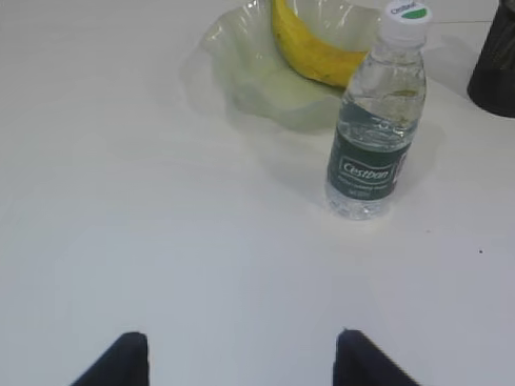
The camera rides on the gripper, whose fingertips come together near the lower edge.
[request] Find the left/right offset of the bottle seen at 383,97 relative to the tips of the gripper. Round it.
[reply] right by 11 centimeters
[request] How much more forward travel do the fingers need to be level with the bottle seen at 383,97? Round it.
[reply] 28 centimeters
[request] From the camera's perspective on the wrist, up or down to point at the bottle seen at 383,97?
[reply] up
